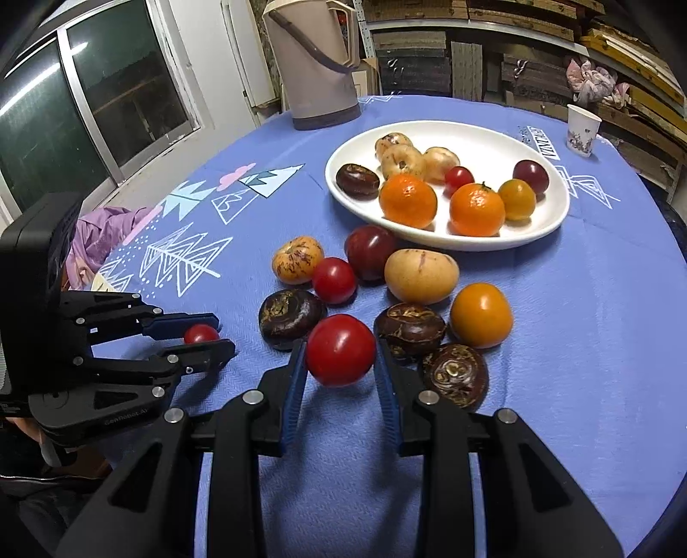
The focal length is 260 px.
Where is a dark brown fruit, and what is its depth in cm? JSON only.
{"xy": [290, 312], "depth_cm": 16.5}
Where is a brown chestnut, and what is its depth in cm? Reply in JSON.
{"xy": [454, 371], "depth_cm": 11.9}
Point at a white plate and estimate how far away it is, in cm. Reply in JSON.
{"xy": [490, 153], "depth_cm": 27.2}
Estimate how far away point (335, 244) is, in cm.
23.1
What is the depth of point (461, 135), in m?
0.29
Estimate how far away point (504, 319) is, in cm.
12.2
